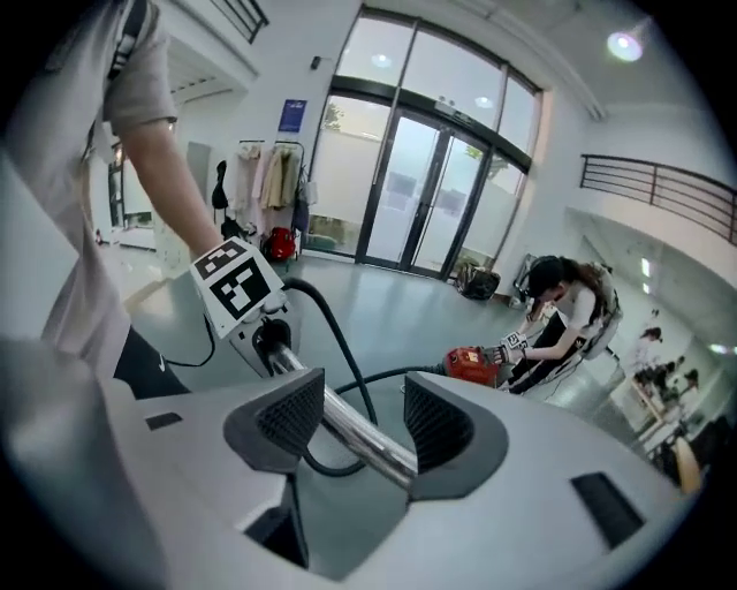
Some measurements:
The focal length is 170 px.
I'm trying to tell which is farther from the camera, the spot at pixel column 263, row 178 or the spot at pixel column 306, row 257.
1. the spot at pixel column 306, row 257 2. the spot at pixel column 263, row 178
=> 1. the spot at pixel column 306, row 257
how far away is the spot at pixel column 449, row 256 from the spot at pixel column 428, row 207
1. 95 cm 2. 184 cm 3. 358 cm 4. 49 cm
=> 1. 95 cm
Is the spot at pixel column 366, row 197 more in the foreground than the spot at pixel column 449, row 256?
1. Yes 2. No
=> 1. Yes
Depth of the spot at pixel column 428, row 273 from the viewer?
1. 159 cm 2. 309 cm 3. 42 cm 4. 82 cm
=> 2. 309 cm
